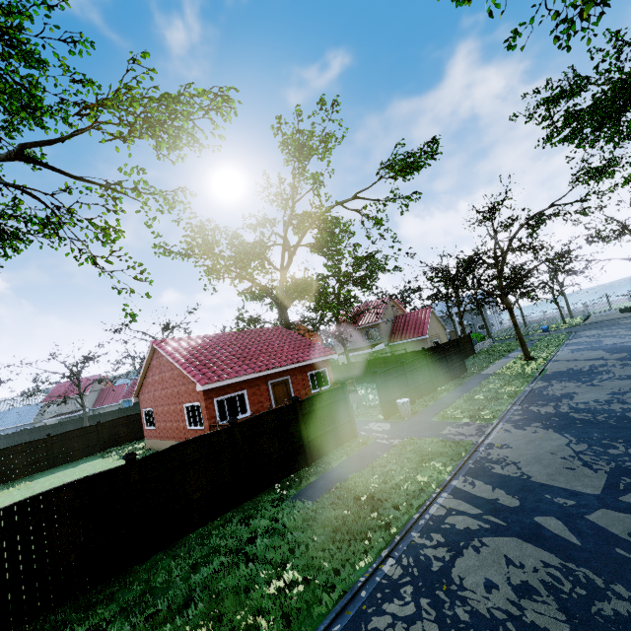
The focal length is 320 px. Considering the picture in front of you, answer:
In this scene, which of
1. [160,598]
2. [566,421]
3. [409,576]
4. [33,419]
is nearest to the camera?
[409,576]

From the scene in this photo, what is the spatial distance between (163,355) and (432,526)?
17.4 meters

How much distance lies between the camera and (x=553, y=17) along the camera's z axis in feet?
27.5

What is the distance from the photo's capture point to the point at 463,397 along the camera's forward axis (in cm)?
1739

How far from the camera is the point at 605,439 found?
29.9 ft

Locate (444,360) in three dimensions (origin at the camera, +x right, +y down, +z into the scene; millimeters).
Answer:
(9214, 3213, 22594)

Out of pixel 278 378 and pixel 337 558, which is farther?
pixel 278 378

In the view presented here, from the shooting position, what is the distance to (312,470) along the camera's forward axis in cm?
1139

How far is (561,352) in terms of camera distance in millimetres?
25859

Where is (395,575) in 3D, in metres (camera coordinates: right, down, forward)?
(1.46, 4.73, 5.75)

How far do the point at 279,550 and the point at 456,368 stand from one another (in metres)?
20.4

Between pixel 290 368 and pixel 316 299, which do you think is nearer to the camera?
pixel 290 368

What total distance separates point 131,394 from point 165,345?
45952mm

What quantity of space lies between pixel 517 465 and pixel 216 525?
8.41 meters

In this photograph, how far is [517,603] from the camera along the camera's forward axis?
464 centimetres

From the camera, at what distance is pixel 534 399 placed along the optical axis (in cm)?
1449

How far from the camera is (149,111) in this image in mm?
13570

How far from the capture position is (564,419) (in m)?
11.3

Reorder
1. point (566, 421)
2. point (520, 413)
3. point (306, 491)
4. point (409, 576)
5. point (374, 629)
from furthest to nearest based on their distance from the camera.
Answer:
1. point (520, 413)
2. point (566, 421)
3. point (306, 491)
4. point (409, 576)
5. point (374, 629)

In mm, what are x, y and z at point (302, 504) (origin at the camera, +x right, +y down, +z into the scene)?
(-374, 5302, 8859)

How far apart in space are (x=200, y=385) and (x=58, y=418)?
190 ft

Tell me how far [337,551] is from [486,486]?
4.16m

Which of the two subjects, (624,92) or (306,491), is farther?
(624,92)
